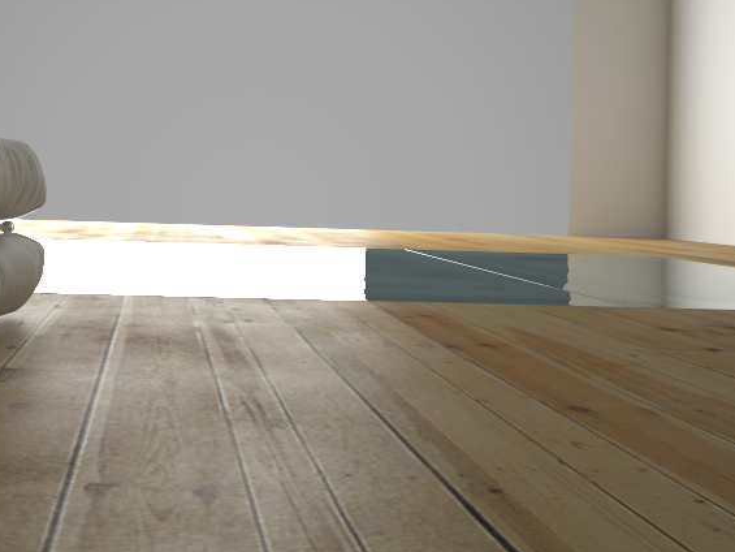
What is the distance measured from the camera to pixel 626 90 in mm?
7826

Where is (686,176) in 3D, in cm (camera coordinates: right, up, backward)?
(204, 65, -761)

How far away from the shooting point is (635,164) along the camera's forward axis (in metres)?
7.88

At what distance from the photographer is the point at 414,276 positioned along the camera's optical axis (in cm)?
331

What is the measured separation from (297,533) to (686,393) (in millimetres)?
789

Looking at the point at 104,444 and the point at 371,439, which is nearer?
the point at 104,444

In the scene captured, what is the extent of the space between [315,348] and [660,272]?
2.47 meters

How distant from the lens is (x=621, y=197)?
7.87 m

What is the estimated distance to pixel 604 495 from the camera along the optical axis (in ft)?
3.07

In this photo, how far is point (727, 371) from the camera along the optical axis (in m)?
1.66

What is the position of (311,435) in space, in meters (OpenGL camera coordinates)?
(-0.05, -0.15, -1.10)

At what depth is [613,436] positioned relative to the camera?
117 cm

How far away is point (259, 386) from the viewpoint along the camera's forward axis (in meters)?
1.36

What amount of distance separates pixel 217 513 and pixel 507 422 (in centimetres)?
46

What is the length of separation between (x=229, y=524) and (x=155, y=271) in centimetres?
238

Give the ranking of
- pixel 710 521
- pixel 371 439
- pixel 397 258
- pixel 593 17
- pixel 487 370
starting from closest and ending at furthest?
pixel 710 521
pixel 371 439
pixel 487 370
pixel 397 258
pixel 593 17

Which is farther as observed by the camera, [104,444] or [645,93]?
[645,93]

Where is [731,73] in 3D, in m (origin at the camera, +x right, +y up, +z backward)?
(2.15, 1.21, -7.01)

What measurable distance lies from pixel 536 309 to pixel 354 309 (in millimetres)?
409

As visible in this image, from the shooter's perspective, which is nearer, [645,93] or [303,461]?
[303,461]

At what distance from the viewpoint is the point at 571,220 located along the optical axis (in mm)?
7829

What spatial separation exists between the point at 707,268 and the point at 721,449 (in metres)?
3.30

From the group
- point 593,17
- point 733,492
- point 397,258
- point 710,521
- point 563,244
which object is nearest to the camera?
point 710,521
